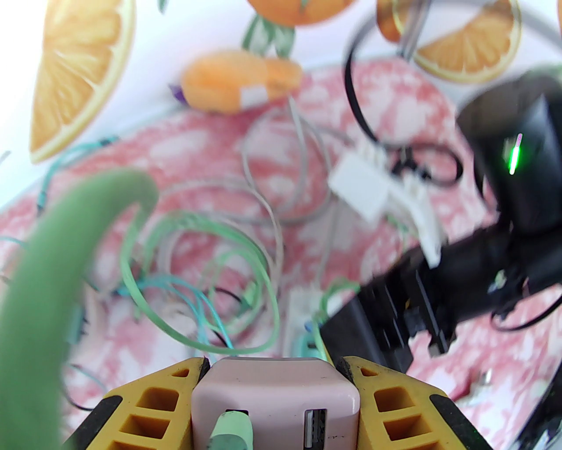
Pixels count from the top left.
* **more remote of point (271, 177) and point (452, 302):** Point (271, 177)
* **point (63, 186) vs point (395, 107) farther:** Point (395, 107)
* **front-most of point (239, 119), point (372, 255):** Point (372, 255)
